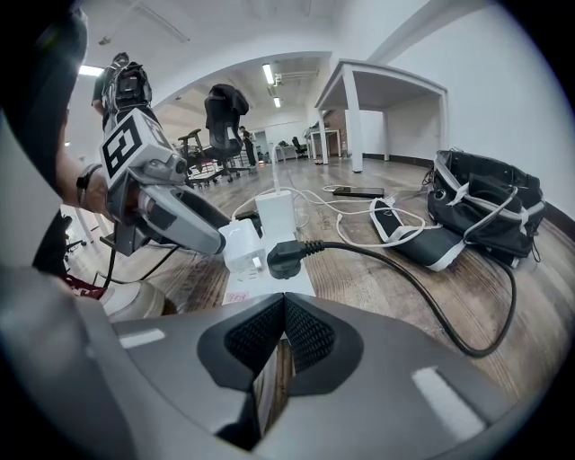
If you measured from the camera, would the spot at (404,159) or the spot at (187,230) be closer? Use a full sentence. Comparing how far the spot at (404,159) and the spot at (187,230) are from the camera, the nearer is the spot at (187,230).
Give me the range from the camera to the spot at (290,252). Use a full sentence. In camera coordinates, the spot at (290,252) has a depth of 12.7 cm.
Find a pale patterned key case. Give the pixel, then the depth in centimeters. I'd need a view that shows the pale patterned key case, and this one doesn't.
What's the distance from my viewpoint to the black plug at pixel (287,258)? Use a full sentence. In this image, the depth of the black plug at pixel (287,258) is roughly 12.8 cm.
